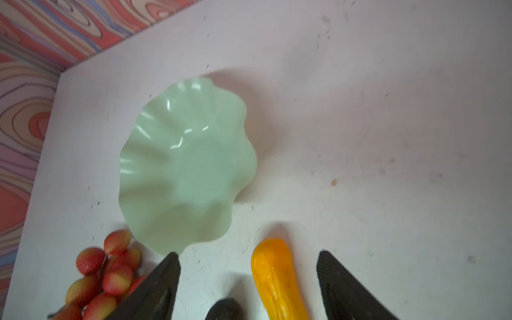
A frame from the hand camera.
Input: In the approach direction, what's the distance between the fingertips and the yellow ribbed fruit located at x=274, y=274 (cm)?
Output: approx. 5.5 centimetres
Input: What horizontal-and-vertical displacement aligns the gripper with the yellow ribbed fruit located at x=274, y=274 (cm)?
Output: right 3.0 centimetres, then down 9.9 centimetres
